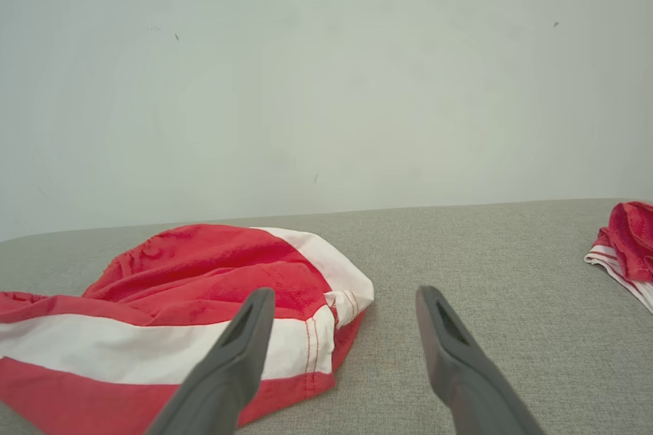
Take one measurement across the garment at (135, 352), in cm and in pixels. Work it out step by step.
Actual size ≈ 25.2 cm
Opposite edges: (1, 400), (361, 272)
Apparent size = √((361 − 1)² + (400 − 272)²) = 382 px
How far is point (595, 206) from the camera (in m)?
0.425
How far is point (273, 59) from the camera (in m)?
0.562
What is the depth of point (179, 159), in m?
0.656
